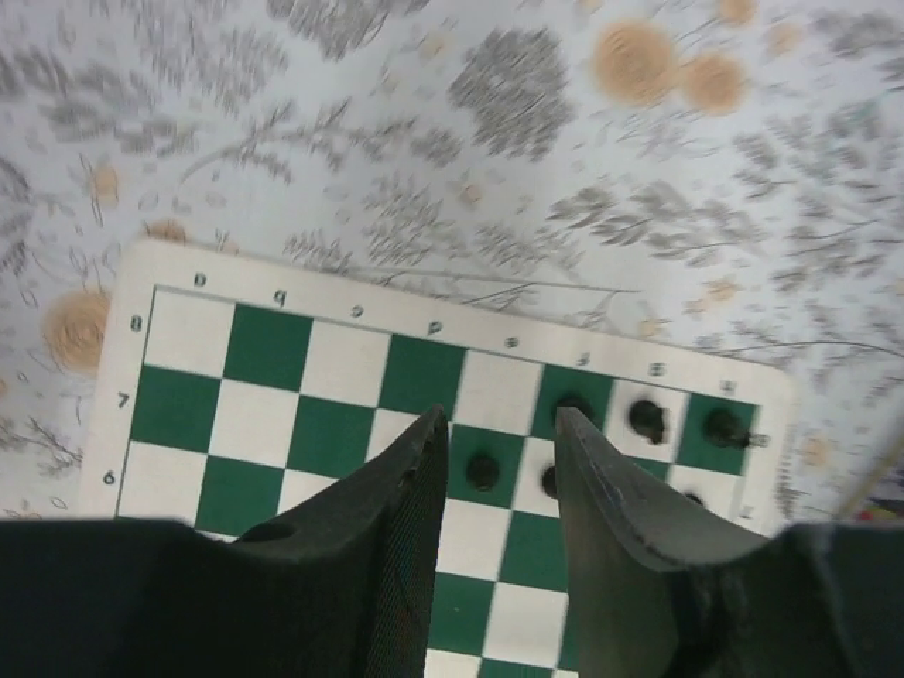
L/R offset to the board near (277, 363) from the tips? No need to be exact.
107 mm to the left
Still short of the board near (277, 363) after the jaws advance 200 mm straight ahead? Reply YES or NO.
NO
